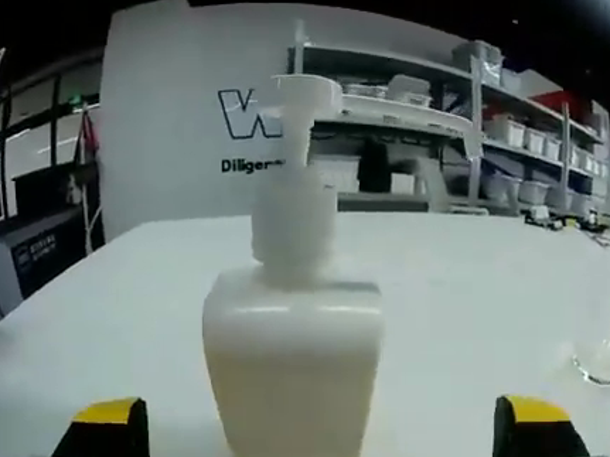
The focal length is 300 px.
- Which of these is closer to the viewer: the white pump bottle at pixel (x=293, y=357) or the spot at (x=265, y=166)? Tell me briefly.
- The white pump bottle at pixel (x=293, y=357), by the look of it.
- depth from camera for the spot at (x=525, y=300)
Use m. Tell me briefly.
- Maybe 0.34 m.
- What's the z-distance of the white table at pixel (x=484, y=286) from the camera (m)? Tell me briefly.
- About 0.41 m.
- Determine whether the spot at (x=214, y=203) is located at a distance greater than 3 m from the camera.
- no
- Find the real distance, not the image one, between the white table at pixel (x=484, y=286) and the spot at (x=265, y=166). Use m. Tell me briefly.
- About 2.40 m, straight-line.
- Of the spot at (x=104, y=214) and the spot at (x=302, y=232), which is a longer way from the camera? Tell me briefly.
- The spot at (x=104, y=214) is further.
